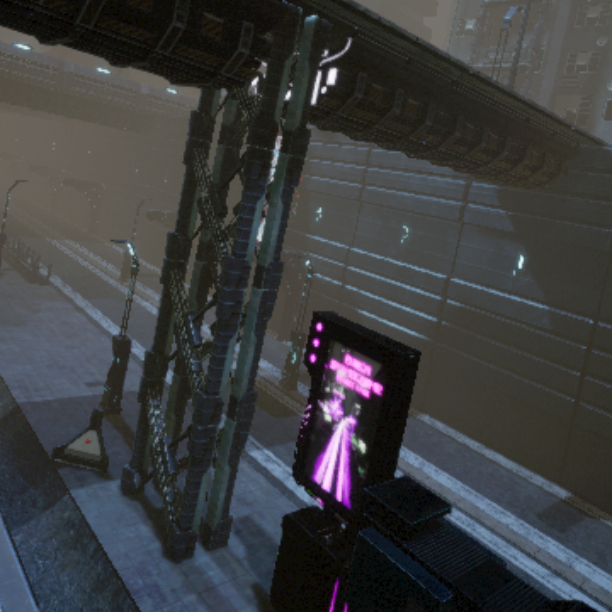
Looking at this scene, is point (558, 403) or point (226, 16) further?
point (558, 403)

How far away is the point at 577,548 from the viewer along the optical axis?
16586 millimetres

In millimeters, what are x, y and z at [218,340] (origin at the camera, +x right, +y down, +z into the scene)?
(-1834, 642, 11787)

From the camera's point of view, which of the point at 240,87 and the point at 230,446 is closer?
the point at 240,87

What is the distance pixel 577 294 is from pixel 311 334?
504 inches

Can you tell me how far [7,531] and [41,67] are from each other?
34.8 m

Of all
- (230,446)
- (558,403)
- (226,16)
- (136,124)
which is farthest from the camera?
(136,124)

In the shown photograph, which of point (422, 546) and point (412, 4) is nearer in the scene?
point (422, 546)

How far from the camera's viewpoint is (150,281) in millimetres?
37840

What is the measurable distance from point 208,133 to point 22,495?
10450 millimetres

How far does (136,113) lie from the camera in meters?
42.5

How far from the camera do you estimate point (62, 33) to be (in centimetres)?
857

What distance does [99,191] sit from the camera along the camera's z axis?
50709 mm

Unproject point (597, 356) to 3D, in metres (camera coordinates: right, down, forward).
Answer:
(9.91, 1.56, 18.81)

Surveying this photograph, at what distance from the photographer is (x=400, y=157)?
2482 centimetres

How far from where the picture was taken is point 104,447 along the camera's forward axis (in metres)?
15.6

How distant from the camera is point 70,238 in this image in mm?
47367

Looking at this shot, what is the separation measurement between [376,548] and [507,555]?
8569mm

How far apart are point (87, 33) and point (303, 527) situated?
376 inches

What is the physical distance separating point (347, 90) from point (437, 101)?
3249 millimetres

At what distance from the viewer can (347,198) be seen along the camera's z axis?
27.4 m

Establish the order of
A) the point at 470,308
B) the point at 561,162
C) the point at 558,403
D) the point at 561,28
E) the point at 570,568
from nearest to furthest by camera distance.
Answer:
the point at 570,568 < the point at 561,162 < the point at 558,403 < the point at 470,308 < the point at 561,28

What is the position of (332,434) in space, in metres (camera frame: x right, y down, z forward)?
(0.50, 2.28, 10.63)
